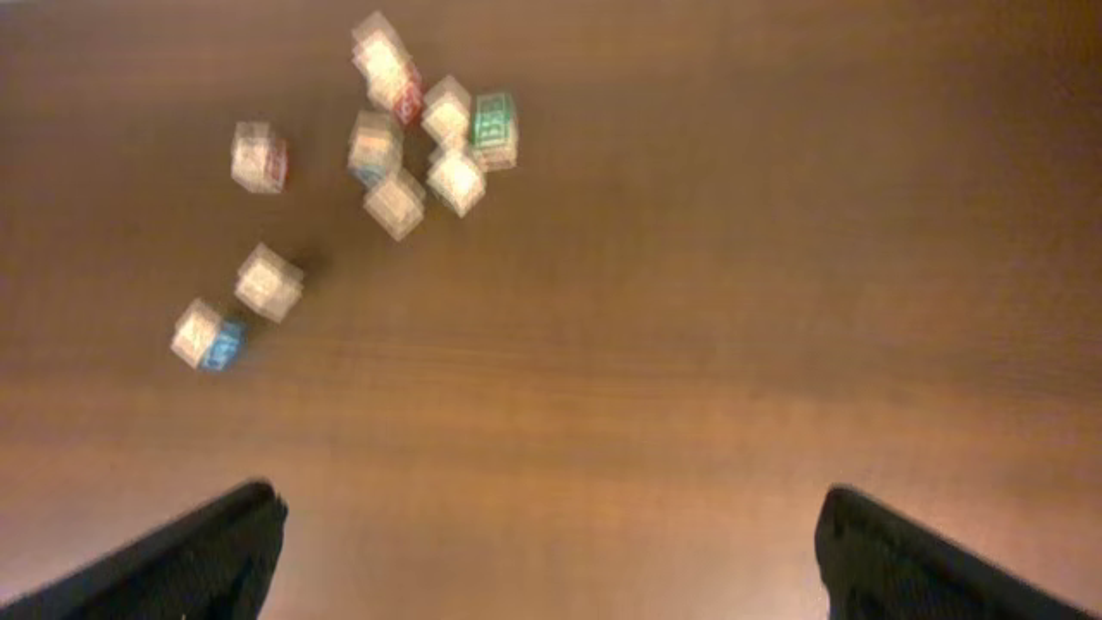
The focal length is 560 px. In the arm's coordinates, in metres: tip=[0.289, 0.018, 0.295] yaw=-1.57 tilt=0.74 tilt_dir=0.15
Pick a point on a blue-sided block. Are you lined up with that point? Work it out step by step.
Blue-sided block: pixel (224, 352)
Where the gripper would land if it went straight down: (603, 491)
Offset right in the image ~ -0.295 m
Offset up in the image ~ 0.099 m
Image right, in the arm's axes = (cos(yaw), sin(yaw)) = (cos(-1.57), sin(-1.57)) = (0.001, -1.000)
Image up, in the arm's axes = (-sin(yaw), cos(yaw)) = (1.000, 0.001)
Move = offset right * image right + offset up * image up = -0.295 * (0.001, -1.000) + 0.099 * (1.000, 0.001) = (0.099, 0.295) m
Target = tip + move = (0.289, 0.018) + (0.099, 0.295) = (0.388, 0.313) m
Length of the move = sqrt(0.099**2 + 0.295**2) = 0.311 m
Lined up (within 0.02 m)? 0.311 >= 0.02, so no
